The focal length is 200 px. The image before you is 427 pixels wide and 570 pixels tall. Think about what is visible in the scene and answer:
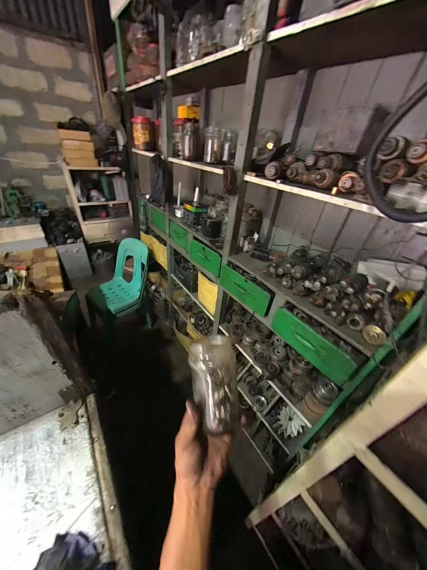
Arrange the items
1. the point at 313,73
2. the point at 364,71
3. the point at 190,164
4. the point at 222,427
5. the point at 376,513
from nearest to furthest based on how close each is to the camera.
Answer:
the point at 222,427 < the point at 376,513 < the point at 364,71 < the point at 313,73 < the point at 190,164

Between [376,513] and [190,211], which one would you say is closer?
[376,513]

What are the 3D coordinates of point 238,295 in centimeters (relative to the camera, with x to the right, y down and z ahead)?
(11.0, 4.6, 87.9)

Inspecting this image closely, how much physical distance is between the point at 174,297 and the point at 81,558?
4.569 ft

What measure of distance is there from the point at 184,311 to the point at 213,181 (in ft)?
3.26

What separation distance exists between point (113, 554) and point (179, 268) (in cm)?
127.6

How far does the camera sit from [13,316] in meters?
0.39

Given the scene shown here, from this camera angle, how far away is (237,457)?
48.52 inches

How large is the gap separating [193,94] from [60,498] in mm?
1716

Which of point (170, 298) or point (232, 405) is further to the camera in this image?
point (170, 298)

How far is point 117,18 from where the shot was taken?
3.875ft

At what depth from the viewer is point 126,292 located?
1849 mm

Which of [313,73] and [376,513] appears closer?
[376,513]

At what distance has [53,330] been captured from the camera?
453mm

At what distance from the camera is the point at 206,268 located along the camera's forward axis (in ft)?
3.48

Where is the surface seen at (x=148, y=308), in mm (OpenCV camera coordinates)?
(-666, 241, 2071)

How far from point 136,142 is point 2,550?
6.089ft

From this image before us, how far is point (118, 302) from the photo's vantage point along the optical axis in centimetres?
163.3

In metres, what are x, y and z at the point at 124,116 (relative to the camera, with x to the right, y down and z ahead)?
(-0.637, -1.203, 1.437)

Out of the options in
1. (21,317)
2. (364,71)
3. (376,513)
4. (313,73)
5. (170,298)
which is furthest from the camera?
(170,298)

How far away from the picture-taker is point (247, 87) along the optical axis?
615 millimetres

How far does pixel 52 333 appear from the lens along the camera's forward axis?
1.496 feet

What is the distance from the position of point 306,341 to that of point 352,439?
273 millimetres
